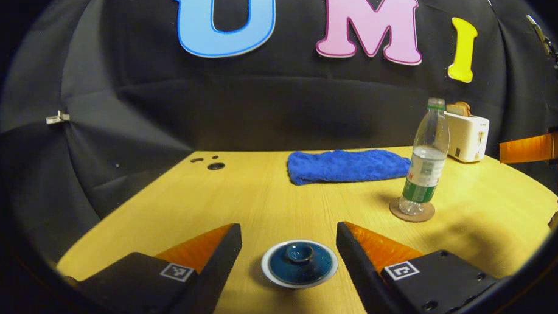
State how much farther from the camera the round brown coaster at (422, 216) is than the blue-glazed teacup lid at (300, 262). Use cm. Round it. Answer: 9 centimetres
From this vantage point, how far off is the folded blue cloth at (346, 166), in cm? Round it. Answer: 47 centimetres
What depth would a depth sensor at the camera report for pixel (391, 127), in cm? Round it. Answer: 56 centimetres
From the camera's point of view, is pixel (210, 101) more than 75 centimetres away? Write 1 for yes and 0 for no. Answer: 0
